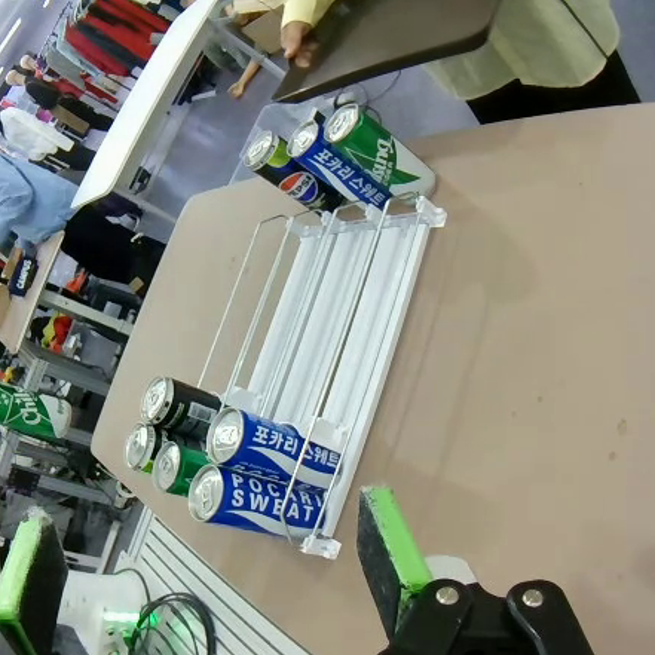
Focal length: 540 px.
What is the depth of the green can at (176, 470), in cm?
54.0
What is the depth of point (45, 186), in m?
2.262
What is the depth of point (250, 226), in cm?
86.9
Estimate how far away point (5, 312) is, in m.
2.626
